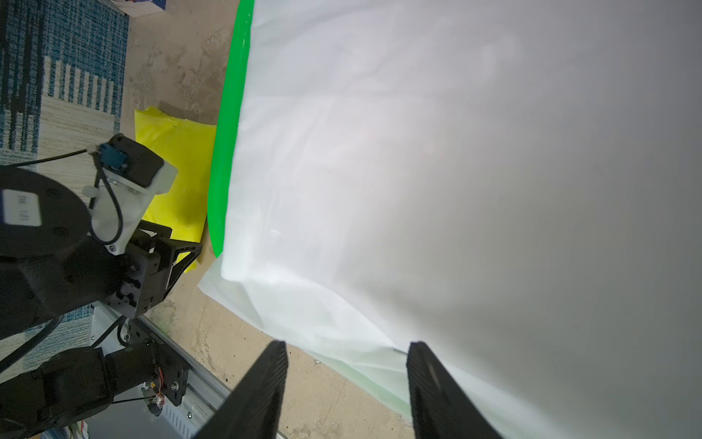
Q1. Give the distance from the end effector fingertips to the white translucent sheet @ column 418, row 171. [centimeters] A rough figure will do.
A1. 8 centimeters

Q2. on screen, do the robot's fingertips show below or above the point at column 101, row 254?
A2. below

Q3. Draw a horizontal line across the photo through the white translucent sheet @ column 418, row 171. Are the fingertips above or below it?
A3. below

